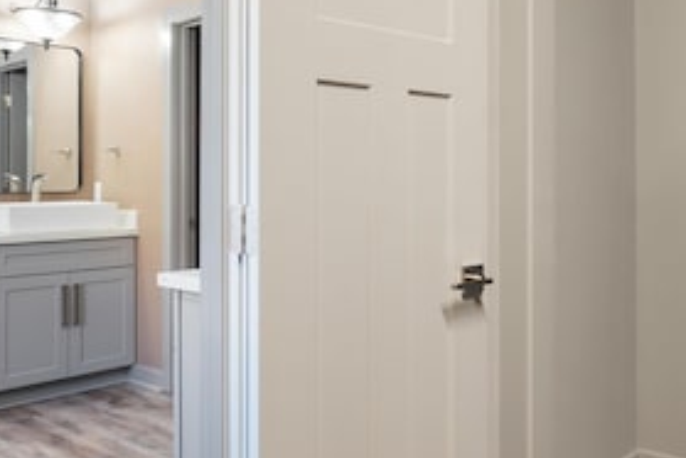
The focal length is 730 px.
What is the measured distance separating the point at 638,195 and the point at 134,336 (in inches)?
130

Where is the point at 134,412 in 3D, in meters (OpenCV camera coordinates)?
(-1.07, 0.97, 4.28)

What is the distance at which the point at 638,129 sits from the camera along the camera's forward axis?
2.64 metres

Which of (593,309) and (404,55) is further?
(593,309)

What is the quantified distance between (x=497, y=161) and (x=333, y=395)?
821 mm

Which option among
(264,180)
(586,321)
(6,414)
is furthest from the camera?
(6,414)

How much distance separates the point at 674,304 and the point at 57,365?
3.44 meters

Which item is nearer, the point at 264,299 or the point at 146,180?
the point at 264,299

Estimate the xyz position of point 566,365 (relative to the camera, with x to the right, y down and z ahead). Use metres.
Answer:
(0.75, 0.45, 2.35)

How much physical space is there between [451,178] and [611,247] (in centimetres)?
109

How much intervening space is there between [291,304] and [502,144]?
2.77 feet

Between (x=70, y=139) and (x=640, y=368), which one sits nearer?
(x=640, y=368)

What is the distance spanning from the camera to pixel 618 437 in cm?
261

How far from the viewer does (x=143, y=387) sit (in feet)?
15.6

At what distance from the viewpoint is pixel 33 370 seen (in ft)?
14.7

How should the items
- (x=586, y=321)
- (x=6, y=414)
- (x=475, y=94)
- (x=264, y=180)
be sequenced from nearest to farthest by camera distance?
(x=264, y=180)
(x=475, y=94)
(x=586, y=321)
(x=6, y=414)

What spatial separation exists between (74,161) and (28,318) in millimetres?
1124

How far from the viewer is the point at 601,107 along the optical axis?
2.47 meters

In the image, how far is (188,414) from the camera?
225 cm

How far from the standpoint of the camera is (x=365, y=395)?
1.61m

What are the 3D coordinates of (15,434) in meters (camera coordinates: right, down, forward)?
(-1.53, 0.98, 3.99)

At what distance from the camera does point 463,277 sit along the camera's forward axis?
5.83 ft

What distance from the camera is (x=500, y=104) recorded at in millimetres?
1972
